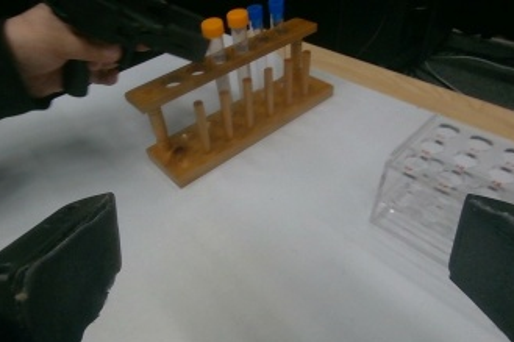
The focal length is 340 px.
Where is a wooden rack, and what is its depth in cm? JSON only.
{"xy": [188, 152], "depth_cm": 36.2}
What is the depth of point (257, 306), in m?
0.250
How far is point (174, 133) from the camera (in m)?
0.418
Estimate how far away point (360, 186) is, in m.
0.328
